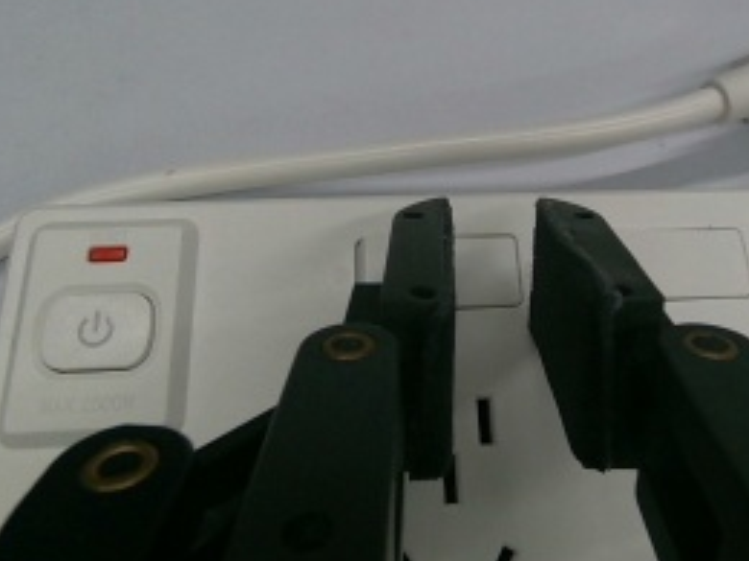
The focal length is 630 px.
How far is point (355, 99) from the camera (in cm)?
15.5
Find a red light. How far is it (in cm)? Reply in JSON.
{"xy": [105, 254], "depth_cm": 11.0}
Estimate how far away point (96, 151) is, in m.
0.146
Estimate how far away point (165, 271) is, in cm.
10.9
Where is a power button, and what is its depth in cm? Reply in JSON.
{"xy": [96, 323], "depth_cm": 10.5}
